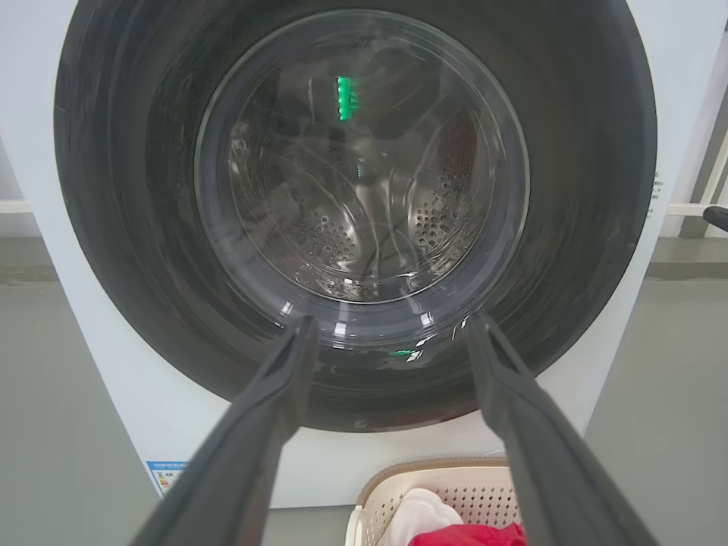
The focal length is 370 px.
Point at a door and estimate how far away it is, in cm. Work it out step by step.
Position in the image: (574, 228)
Edge pixels: (69, 216), (645, 216)
Apparent size = 645 - 69 = 576 px
Physical size ≈ 47.2 cm
Depth = focal length · physical size / apparent size = 370 · 47.2 / 576 = 30.3 cm
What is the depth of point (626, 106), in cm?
27.2
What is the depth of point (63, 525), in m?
0.505
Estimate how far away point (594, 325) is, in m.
0.412
